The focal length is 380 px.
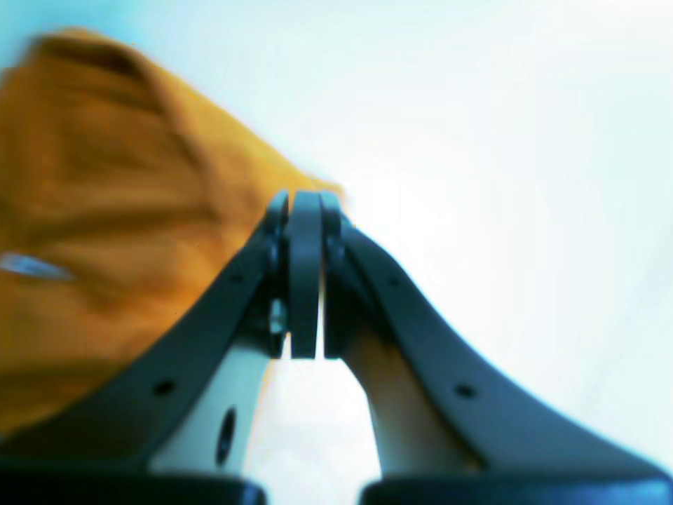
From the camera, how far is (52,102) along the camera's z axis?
0.20 metres

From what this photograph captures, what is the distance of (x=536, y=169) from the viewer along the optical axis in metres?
0.26

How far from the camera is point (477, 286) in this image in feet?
0.81

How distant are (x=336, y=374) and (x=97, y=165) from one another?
0.18 meters

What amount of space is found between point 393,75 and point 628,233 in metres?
0.18

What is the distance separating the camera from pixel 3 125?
19.7 cm

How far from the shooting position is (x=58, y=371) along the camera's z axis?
0.18m

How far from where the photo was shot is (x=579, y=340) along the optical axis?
253mm

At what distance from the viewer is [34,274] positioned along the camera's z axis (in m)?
0.19

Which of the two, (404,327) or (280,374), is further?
(280,374)

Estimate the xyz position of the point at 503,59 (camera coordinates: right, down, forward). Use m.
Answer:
(0.110, -0.127, 0.260)

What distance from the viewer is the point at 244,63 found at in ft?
0.78

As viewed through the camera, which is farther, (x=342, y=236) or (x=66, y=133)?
(x=66, y=133)

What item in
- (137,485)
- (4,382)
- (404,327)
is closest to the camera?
(137,485)

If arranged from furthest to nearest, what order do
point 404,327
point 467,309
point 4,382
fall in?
1. point 467,309
2. point 4,382
3. point 404,327

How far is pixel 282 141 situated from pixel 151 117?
0.08 meters

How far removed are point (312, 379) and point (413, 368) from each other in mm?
182

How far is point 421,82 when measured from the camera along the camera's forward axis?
0.25 metres

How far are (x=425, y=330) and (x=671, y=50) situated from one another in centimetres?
33.1

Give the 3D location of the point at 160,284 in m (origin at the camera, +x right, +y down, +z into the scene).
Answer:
(-0.091, 0.016, 0.193)

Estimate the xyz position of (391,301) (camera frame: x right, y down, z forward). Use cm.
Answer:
(1.1, 1.0, 7.6)

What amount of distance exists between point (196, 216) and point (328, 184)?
0.08 meters

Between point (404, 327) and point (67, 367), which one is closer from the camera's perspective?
point (404, 327)
